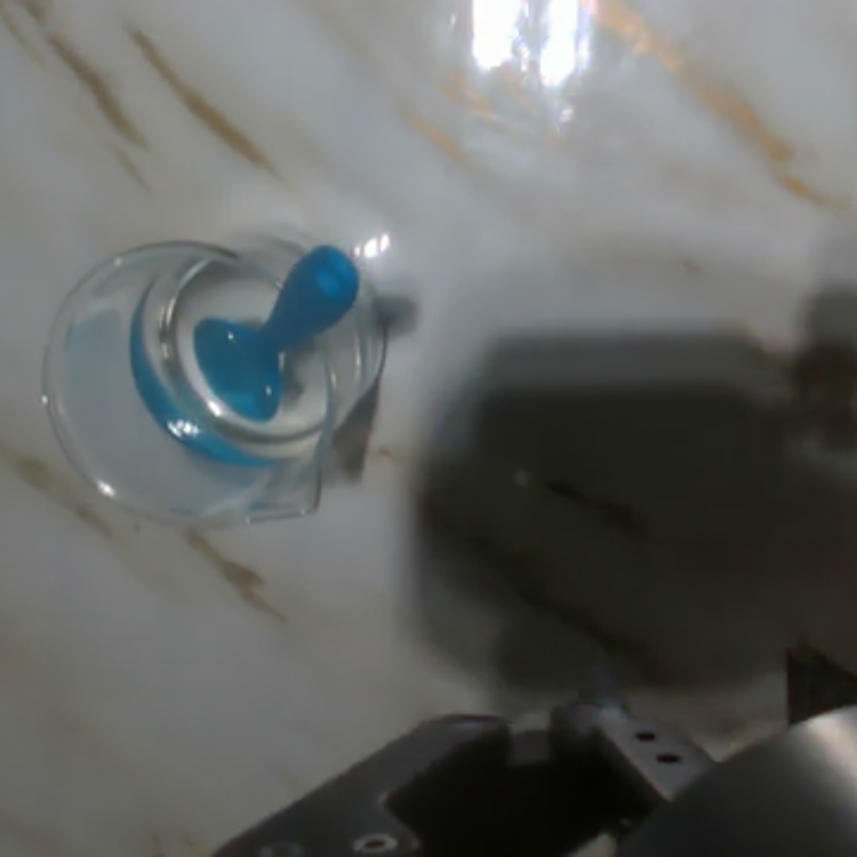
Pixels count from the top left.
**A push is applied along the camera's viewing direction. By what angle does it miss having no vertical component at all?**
around 75°

